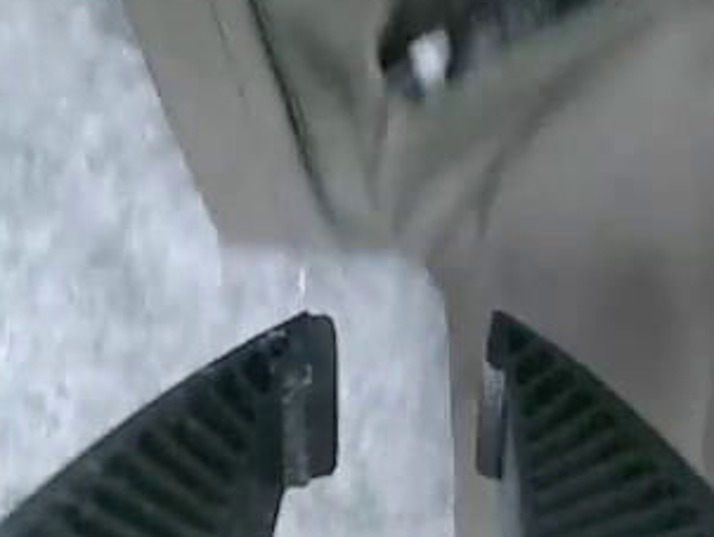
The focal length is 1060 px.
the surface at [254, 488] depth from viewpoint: 0.11 metres
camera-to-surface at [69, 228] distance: 0.17 metres
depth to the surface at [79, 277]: 0.18 metres
